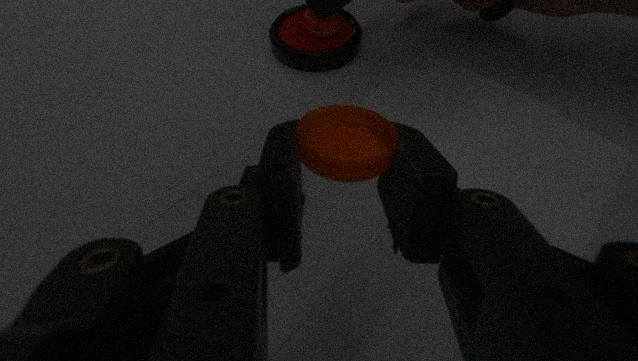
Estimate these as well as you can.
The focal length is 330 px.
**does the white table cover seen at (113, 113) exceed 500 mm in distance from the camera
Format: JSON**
{"estimate": false}

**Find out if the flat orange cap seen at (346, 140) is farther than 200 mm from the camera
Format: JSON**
{"estimate": false}

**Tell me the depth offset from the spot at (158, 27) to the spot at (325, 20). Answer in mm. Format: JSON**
{"estimate_mm": -35}

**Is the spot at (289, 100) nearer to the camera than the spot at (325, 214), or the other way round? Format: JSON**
{"estimate": "spot at (325, 214)"}

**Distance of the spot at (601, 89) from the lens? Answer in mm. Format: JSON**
{"estimate_mm": 227}

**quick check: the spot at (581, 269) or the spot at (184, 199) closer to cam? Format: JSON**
{"estimate": "spot at (581, 269)"}

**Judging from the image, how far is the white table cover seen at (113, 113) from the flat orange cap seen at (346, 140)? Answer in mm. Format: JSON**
{"estimate_mm": 181}

